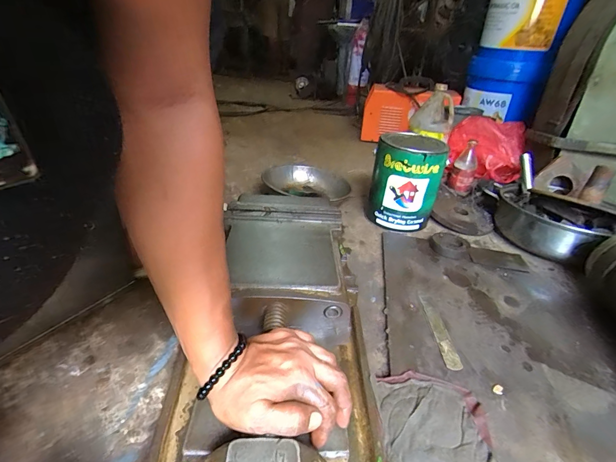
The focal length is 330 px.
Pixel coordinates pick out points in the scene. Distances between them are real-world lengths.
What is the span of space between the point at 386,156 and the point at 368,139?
90.2 centimetres

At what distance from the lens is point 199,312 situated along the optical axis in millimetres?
267

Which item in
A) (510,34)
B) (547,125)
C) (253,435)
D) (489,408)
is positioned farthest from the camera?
(510,34)

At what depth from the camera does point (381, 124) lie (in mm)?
1661

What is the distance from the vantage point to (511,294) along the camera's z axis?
63.4 centimetres

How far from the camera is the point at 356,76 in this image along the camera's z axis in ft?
8.654

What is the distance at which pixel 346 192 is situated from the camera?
3.206 ft

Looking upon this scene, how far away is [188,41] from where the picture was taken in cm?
21.6

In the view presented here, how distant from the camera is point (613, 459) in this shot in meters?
0.380

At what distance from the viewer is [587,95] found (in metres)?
0.989

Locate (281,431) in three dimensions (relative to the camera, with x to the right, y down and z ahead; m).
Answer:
(-0.020, 0.152, 0.251)

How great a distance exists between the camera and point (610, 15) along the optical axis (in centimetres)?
109.5

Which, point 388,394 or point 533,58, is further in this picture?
point 533,58

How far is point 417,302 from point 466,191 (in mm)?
614

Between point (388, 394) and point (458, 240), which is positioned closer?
point (388, 394)

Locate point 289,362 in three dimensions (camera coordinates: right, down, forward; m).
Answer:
(-0.016, 0.115, 0.291)

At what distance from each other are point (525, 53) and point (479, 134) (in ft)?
1.882

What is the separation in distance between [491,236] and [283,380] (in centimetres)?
75.6

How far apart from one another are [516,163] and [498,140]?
13.2cm

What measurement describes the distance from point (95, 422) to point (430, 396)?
0.406 metres

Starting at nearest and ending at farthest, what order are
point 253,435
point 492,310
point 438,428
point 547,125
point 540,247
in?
1. point 253,435
2. point 438,428
3. point 492,310
4. point 540,247
5. point 547,125

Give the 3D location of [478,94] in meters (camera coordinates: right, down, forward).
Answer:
(0.793, -0.635, 1.539)

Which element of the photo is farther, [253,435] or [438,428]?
[438,428]
